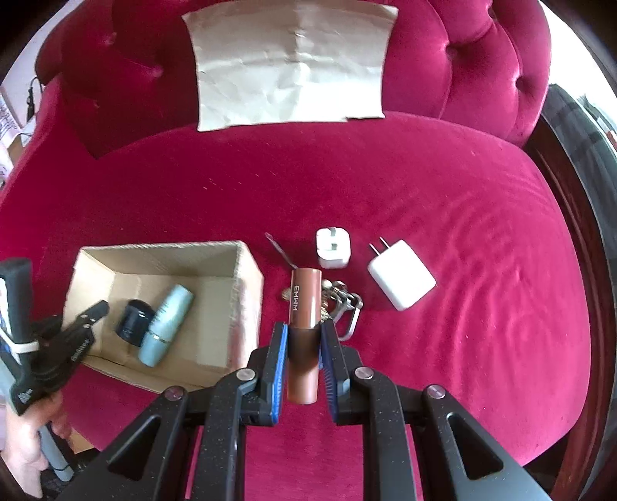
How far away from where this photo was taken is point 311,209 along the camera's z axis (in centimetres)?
24.8

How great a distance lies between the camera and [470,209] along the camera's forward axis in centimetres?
23.9

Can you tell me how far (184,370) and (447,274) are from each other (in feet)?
0.91

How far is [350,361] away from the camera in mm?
87

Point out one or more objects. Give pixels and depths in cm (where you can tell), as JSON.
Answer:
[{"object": "cardboard box", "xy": [247, 293], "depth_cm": 17.0}, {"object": "brown cylinder", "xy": [305, 305], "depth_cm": 11.8}, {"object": "dark cap", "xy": [133, 324], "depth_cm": 17.8}, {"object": "keyring", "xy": [347, 305]}, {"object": "pale blue tube", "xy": [166, 326], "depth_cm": 18.4}, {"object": "red velvet seat", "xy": [424, 193], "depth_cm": 24.9}]

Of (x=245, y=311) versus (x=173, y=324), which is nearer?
(x=245, y=311)

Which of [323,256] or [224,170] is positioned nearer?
[323,256]

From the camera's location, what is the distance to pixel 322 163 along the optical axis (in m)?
0.27

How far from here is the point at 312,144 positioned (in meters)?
0.29

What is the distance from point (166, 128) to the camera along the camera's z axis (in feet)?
1.17

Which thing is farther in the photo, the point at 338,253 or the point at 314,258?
the point at 314,258

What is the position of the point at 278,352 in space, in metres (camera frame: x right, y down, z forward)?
(-0.010, 0.033, 0.087)

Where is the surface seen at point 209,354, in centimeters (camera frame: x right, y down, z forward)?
(-8.8, 8.0, 19.4)

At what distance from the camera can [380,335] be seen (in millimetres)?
199

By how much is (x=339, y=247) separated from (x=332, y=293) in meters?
0.04

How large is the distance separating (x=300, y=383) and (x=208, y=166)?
295 millimetres

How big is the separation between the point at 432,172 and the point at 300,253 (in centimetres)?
20.7

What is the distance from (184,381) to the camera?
0.601ft
